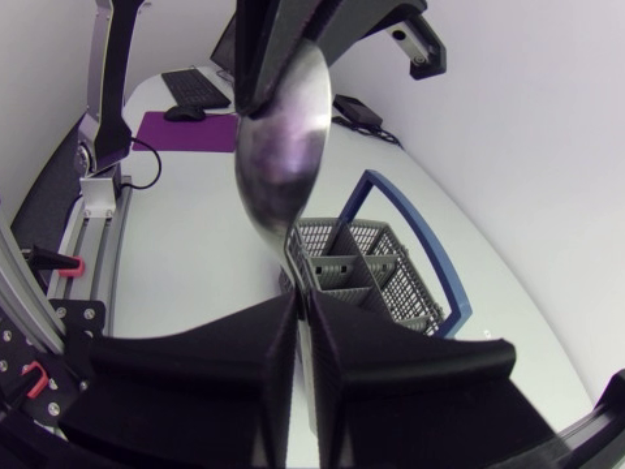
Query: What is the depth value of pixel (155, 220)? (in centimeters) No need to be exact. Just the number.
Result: 46
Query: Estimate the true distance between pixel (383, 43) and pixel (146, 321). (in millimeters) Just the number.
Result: 1350
